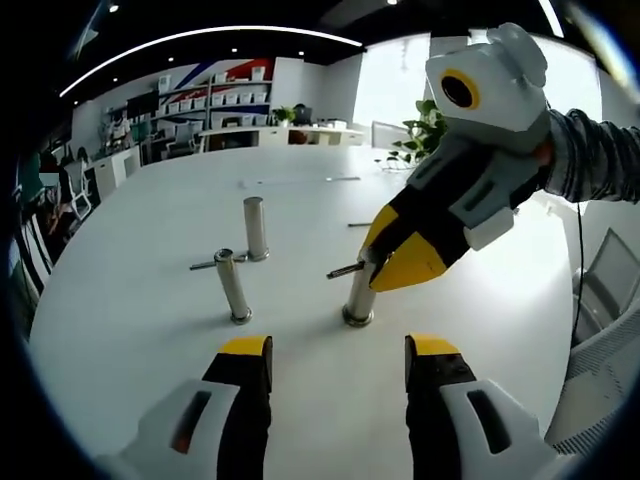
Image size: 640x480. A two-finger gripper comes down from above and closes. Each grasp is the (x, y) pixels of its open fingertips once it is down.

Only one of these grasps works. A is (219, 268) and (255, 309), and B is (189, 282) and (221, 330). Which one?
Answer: A

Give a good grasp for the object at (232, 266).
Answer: [[204, 288], [261, 285]]

